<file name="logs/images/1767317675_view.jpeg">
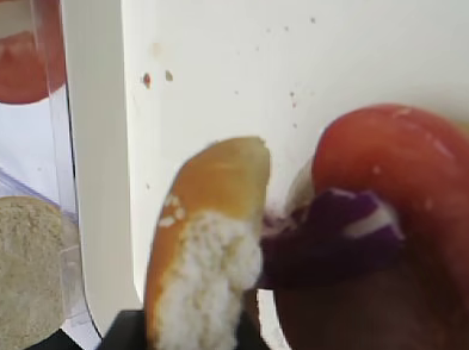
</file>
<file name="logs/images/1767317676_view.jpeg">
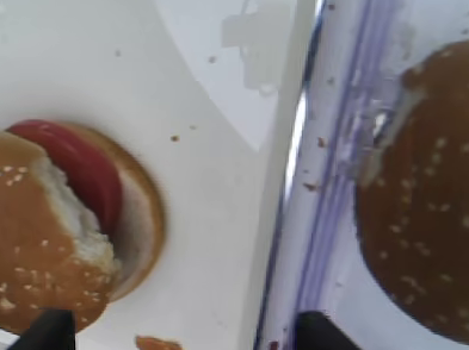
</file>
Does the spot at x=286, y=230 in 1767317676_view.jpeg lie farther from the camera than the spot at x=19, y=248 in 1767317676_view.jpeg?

Yes

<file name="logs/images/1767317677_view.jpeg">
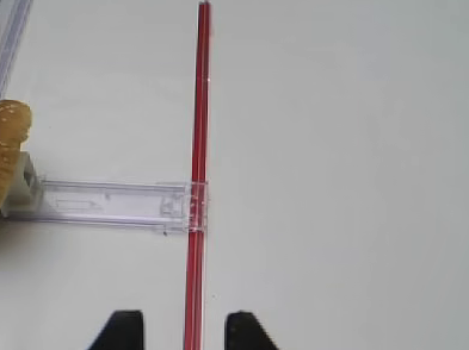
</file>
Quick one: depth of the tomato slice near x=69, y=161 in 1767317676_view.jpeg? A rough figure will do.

22 cm

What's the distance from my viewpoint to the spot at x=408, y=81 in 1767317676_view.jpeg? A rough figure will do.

18 cm

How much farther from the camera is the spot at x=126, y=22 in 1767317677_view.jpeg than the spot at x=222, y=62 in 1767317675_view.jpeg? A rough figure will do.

31 cm

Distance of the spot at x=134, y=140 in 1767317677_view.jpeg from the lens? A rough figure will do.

44 cm

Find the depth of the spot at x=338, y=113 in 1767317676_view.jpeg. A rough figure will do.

22 cm

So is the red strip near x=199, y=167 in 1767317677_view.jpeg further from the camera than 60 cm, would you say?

No

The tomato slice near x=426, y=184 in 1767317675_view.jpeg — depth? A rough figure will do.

14 cm

